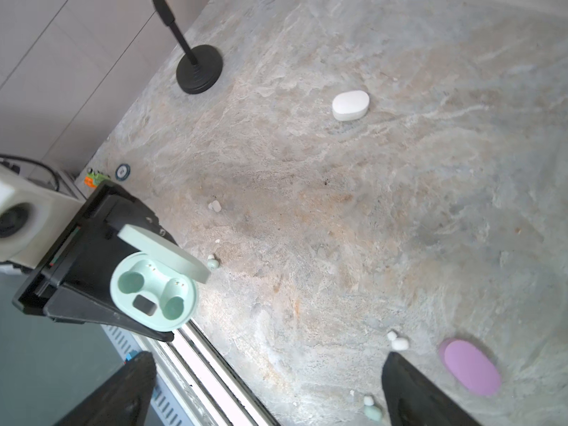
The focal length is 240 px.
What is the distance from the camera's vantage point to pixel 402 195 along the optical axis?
0.392 m

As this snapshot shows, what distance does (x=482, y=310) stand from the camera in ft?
1.086

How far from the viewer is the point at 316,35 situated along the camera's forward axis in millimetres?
522

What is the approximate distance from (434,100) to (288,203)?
0.944ft

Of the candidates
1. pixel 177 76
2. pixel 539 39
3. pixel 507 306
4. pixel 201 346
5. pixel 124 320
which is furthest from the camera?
pixel 177 76

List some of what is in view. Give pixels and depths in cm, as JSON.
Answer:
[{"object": "mint case", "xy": [152, 291], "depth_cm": 16.0}]

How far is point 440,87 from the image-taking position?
43.3 cm

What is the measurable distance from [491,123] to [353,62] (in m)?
0.247

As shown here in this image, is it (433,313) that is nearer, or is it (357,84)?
(433,313)

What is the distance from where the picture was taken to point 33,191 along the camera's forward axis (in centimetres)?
12.8

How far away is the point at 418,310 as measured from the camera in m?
0.344

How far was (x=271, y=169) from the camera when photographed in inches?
17.88

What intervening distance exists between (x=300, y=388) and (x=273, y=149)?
0.376m

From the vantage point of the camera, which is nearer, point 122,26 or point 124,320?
point 124,320

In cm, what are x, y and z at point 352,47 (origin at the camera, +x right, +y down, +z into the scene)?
(13.1, -29.9, 49.4)

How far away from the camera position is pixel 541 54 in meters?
0.419

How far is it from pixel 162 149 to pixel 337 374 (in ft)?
1.749

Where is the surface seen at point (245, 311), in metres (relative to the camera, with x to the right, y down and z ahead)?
(-0.066, 0.154, 0.389)
